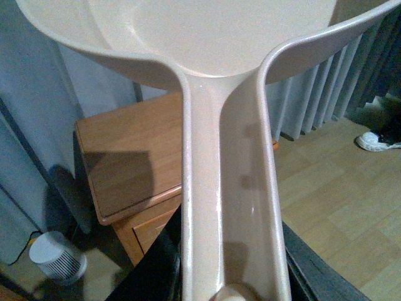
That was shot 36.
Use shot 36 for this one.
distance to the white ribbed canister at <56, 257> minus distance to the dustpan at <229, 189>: 69.4 cm
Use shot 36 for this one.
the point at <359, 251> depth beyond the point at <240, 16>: 78.5 cm
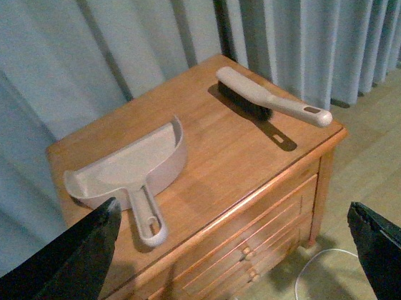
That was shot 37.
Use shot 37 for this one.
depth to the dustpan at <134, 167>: 52.0 cm
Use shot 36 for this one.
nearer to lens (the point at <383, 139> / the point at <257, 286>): the point at <257, 286>
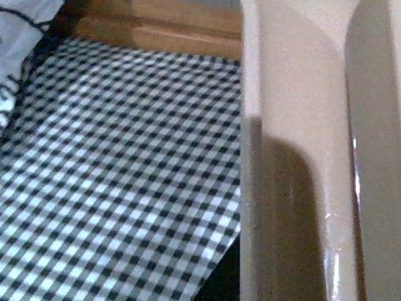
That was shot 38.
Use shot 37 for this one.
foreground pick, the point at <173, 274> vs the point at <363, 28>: the point at <173, 274>
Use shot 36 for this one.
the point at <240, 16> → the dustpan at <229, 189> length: 12.8 cm
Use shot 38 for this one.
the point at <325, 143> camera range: 9.6 cm
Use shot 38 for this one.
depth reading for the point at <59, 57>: 82.4 cm
